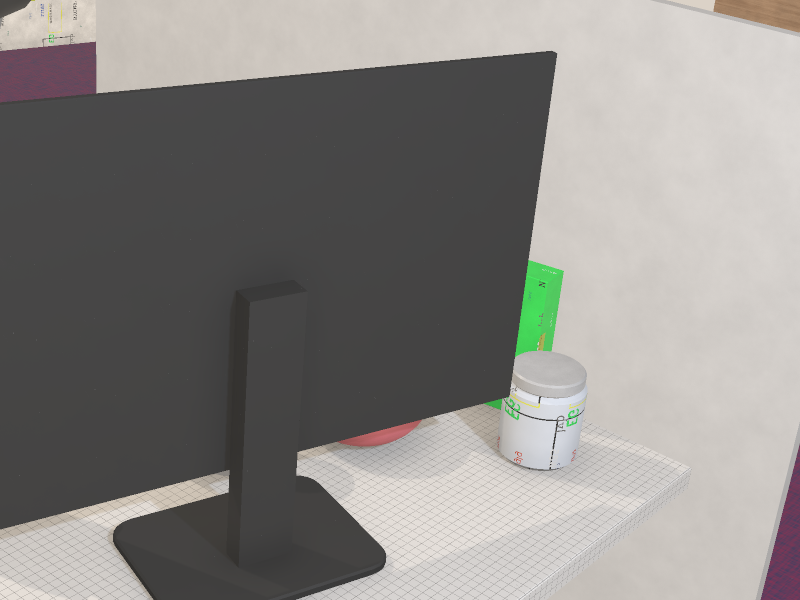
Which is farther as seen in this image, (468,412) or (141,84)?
(141,84)

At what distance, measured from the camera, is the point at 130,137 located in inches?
40.23

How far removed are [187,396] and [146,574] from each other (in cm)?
18.0

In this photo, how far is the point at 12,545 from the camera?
1247 millimetres

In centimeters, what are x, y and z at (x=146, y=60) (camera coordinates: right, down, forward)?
(-43.4, -41.0, 230.6)

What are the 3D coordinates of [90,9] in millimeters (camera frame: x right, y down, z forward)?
(-1211, -1137, 5271)

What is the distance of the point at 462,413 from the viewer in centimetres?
153.8

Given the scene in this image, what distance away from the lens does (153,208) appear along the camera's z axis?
1.058 metres

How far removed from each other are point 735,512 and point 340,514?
698mm

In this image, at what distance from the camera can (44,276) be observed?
103.0cm

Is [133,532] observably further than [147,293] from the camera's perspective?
Yes

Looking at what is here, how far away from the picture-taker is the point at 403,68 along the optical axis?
113.5 cm

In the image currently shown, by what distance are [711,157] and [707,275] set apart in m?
0.154

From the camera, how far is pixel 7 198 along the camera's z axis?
0.987 metres

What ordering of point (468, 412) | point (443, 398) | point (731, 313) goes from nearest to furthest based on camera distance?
1. point (443, 398)
2. point (468, 412)
3. point (731, 313)

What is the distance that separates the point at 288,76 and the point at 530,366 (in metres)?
0.486

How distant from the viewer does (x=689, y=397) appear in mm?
1791
